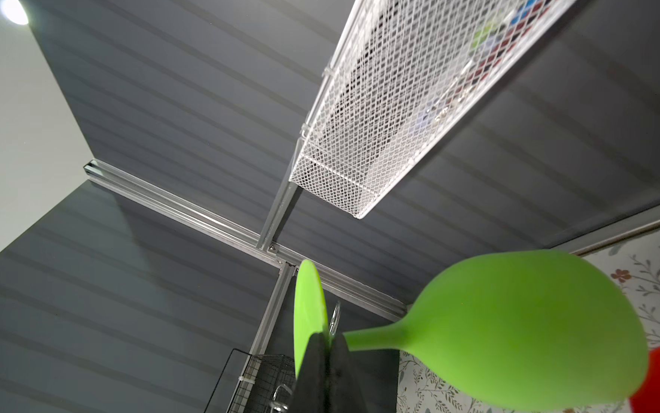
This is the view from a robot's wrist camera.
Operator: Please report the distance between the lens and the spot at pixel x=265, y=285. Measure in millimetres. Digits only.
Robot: 689
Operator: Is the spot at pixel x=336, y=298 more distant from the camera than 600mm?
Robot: yes
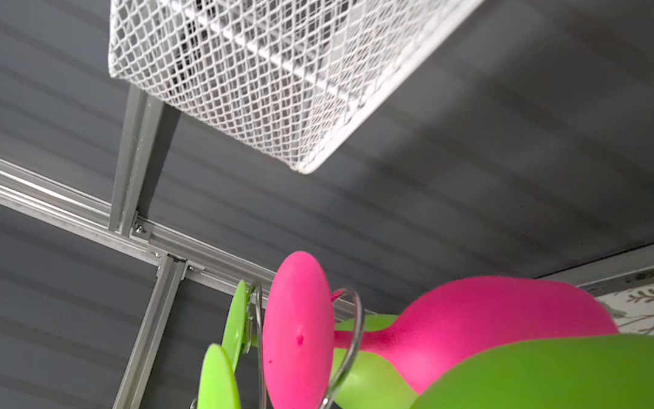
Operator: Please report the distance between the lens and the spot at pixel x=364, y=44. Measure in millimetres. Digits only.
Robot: 159
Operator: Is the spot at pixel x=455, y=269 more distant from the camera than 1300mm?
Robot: no
